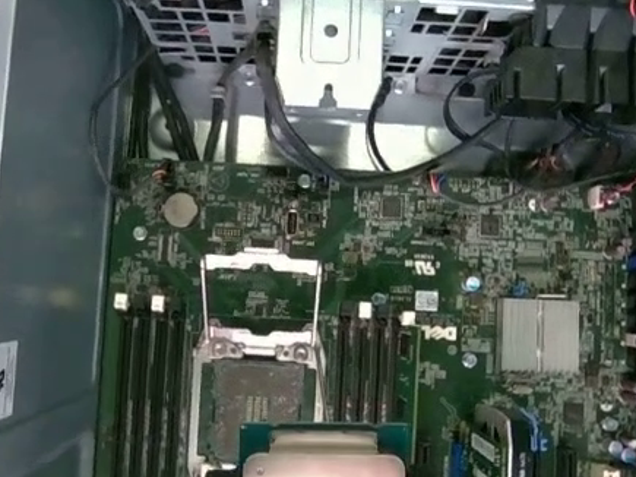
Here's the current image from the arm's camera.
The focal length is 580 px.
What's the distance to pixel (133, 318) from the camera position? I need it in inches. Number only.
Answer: 12.8
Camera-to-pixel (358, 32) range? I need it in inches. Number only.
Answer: 10.6
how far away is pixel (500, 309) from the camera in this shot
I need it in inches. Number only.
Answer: 13.1
